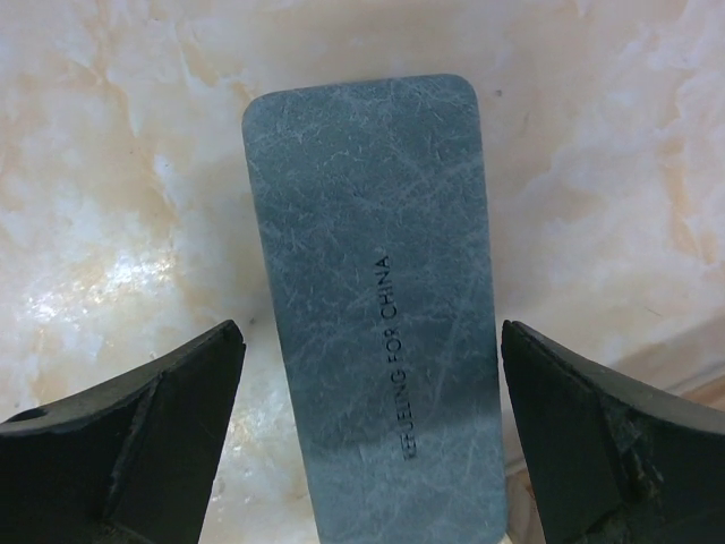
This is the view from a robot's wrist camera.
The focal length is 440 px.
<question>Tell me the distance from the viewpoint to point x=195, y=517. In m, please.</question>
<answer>0.111 m</answer>
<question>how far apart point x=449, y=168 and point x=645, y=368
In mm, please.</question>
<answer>142 mm</answer>
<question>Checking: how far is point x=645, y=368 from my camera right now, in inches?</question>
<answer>7.7 in</answer>
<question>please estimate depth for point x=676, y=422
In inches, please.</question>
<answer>2.6 in</answer>
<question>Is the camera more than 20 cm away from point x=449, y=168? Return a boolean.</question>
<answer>false</answer>
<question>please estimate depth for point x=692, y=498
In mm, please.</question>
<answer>61 mm</answer>
